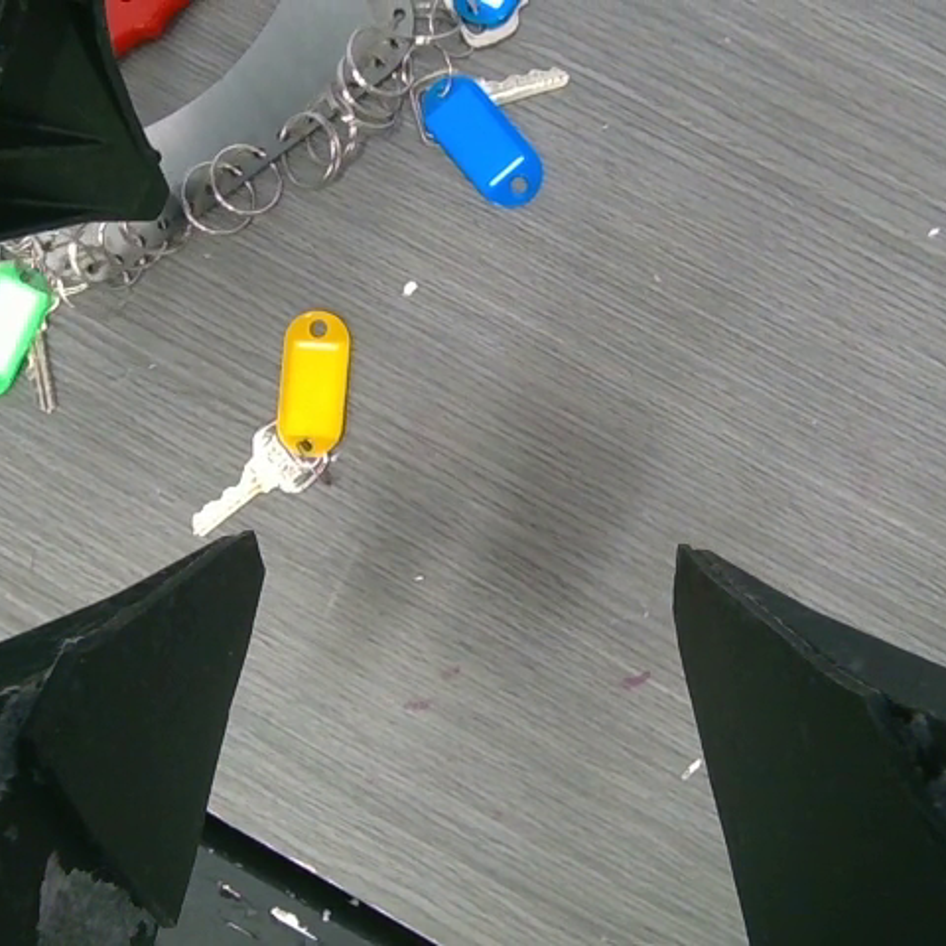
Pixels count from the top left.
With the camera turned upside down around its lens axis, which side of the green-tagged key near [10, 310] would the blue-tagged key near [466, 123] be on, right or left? Left.
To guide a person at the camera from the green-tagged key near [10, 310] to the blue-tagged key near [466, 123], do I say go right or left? Right.
